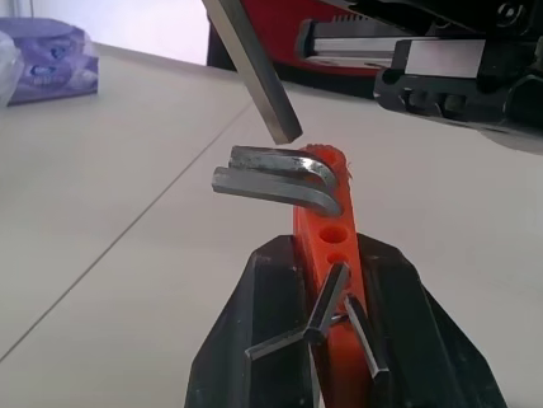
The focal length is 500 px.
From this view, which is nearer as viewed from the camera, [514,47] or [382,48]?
[514,47]

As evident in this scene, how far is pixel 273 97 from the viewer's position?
8.9cm

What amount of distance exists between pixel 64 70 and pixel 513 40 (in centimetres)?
47.6

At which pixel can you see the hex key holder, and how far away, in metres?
(327, 238), 0.083 metres

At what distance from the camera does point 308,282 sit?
0.080 meters

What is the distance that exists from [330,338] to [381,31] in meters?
0.079

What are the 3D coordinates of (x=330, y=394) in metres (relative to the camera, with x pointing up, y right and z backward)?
(-0.027, 0.008, -0.069)

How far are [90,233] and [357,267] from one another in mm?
268

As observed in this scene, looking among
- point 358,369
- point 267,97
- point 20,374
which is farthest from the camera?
point 20,374

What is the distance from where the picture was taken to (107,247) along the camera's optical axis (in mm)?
302

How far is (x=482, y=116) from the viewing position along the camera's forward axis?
94 millimetres

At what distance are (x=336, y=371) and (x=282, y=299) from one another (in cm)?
1.2

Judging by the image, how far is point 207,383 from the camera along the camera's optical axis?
0.061 m

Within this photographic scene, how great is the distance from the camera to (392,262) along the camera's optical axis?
8.0 centimetres

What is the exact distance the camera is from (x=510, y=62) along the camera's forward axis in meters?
0.090

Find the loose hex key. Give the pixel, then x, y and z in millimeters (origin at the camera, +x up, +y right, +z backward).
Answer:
[230, 26], at (28, -7, -80)

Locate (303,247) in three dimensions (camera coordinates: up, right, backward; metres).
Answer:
(-0.007, 0.005, -0.084)

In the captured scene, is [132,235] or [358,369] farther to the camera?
[132,235]

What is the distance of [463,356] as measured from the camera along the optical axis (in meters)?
0.066
